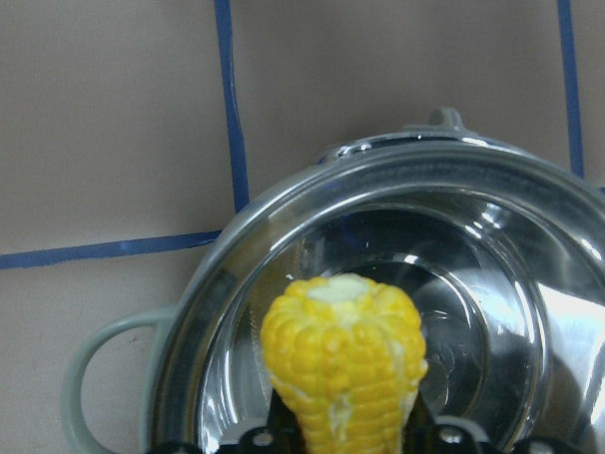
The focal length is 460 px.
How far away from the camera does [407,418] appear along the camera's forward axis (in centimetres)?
13.1

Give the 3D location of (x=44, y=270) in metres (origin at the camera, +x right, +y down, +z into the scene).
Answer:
(-0.168, 0.029, 0.302)

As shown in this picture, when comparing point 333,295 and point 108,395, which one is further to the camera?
point 108,395

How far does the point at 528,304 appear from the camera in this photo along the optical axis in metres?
0.26

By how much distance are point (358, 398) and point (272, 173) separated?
0.680 feet

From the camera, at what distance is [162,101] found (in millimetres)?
304

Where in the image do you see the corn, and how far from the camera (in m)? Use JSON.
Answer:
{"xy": [343, 361], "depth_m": 0.124}

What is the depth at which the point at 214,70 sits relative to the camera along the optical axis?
12.04 inches

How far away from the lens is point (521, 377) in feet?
0.87

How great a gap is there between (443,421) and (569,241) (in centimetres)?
13.1

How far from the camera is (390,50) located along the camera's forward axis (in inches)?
12.44

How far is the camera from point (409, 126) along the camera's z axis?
0.32 m

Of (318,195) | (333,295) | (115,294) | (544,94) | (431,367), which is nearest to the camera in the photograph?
(333,295)

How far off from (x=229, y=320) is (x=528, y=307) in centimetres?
16.8

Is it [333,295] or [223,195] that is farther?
[223,195]

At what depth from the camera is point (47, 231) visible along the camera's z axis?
0.986 ft

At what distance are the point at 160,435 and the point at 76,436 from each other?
3.6cm

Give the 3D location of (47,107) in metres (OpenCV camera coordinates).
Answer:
(-0.163, -0.077, 0.297)
